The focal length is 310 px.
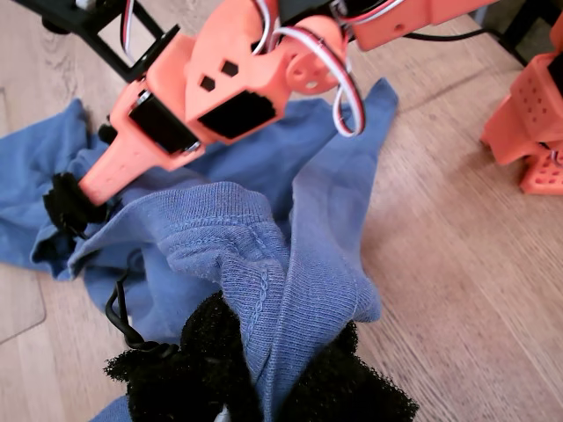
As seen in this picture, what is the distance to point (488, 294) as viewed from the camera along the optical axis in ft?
0.756

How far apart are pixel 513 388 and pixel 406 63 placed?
0.287 m

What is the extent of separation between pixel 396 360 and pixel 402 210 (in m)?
0.115

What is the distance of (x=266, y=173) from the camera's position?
280 mm

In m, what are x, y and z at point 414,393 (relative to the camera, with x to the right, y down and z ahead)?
(0.091, 0.129, 0.213)

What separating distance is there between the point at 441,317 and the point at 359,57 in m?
0.254

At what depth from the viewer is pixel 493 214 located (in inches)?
9.84

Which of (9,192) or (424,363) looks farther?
(9,192)

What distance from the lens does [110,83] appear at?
33.6cm

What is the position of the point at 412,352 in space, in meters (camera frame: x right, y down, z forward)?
(0.092, 0.104, 0.221)

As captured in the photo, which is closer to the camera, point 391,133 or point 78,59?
point 391,133

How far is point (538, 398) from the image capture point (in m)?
0.206

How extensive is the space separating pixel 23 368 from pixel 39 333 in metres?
0.029

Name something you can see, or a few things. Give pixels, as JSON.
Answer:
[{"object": "shirt", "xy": [265, 265]}]

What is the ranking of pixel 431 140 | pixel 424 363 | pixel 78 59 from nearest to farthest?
pixel 424 363 < pixel 431 140 < pixel 78 59

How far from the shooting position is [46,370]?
244 millimetres

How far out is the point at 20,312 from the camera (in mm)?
262

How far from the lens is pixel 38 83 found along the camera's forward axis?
347 millimetres
